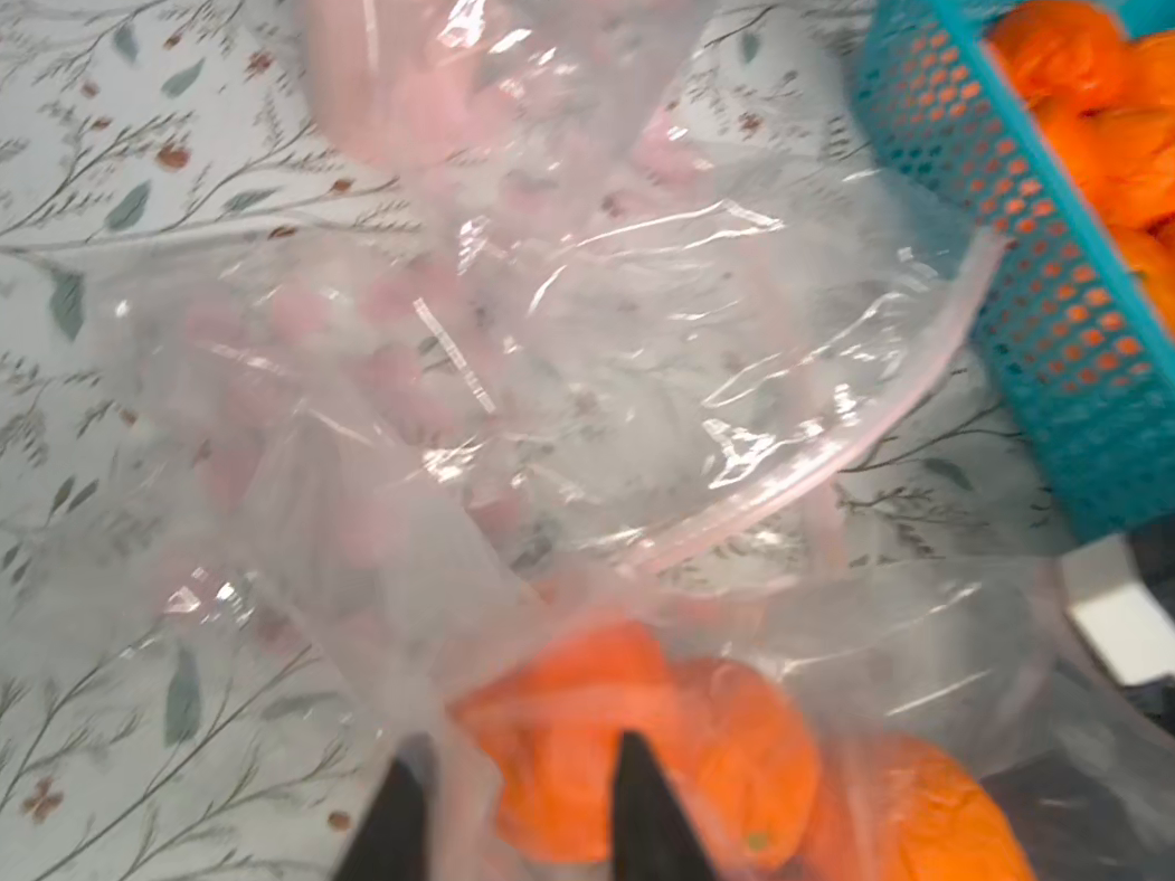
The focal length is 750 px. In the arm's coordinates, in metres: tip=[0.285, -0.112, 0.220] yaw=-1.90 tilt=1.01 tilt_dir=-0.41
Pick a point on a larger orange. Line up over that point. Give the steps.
Larger orange: at (915, 855)
Where the gripper would land: (443, 802)
Offset right in the image ~ 0.124 m
Offset up in the image ~ -0.013 m
Image right, in the arm's axes = (cos(yaw), sin(yaw)) = (cos(-1.90), sin(-1.90)) = (-0.323, -0.946)
Image up, in the arm's axes = (-sin(yaw), cos(yaw)) = (0.946, -0.323)
Move = offset right * image right + offset up * image up = 0.124 * (-0.323, -0.946) + (-0.013) * (0.946, -0.323) = (-0.052, -0.113) m
Target = tip + move = (0.285, -0.112) + (-0.052, -0.113) = (0.233, -0.225) m
Distance to move = sqrt((-0.052)**2 + (-0.113)**2) = 0.124 m
Already lined up (within 0.02 m)? 0.124 >= 0.02, so no
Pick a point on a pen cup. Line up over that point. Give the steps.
Pen cup: at (394, 68)
Where the gripper would land: (443, 802)
Offset right in the image ~ -0.039 m
Offset up in the image ~ 0.266 m
Image right, in the arm's axes = (cos(yaw), sin(yaw)) = (cos(-1.90), sin(-1.90)) = (-0.323, -0.946)
Image up, in the arm's axes = (-sin(yaw), cos(yaw)) = (0.946, -0.323)
Move = offset right * image right + offset up * image up = -0.039 * (-0.323, -0.946) + 0.266 * (0.946, -0.323) = (0.264, -0.049) m
Target = tip + move = (0.285, -0.112) + (0.264, -0.049) = (0.549, -0.161) m
Distance to move = sqrt(0.264**2 + (-0.049)**2) = 0.269 m
Already lined up (within 0.02 m)? 0.269 >= 0.02, so no
